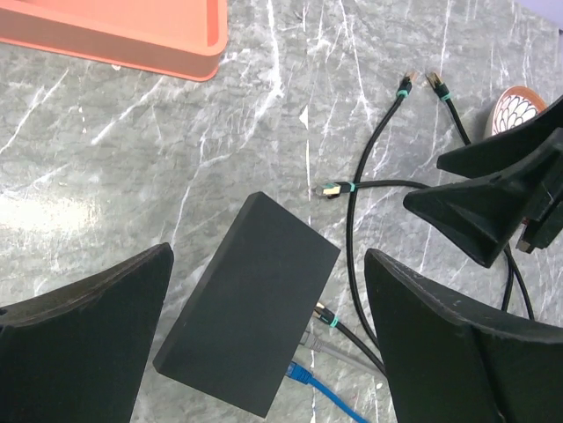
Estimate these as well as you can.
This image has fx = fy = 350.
1. Is the black switch box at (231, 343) located at the right of the gripper, in this picture?
no
2. How close are the fingertips to the orange tray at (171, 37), distance-wise in centimetres?
22.6 cm
3. The black switch box — how far ahead of the fingertips along the approach axis in centimetres?
1.1 cm
